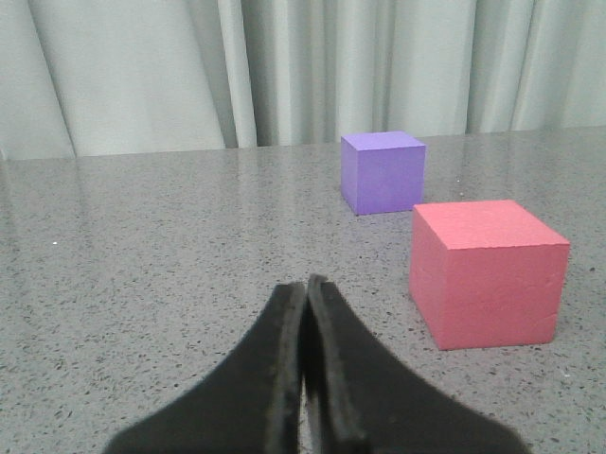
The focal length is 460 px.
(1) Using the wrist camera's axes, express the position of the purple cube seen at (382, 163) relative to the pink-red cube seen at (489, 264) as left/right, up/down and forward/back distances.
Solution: left: 2.2 cm, up: 6.5 cm, forward: 17.1 cm
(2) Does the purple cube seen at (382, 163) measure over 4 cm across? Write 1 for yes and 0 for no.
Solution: 1
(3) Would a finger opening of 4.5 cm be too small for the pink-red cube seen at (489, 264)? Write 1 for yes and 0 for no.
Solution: 1
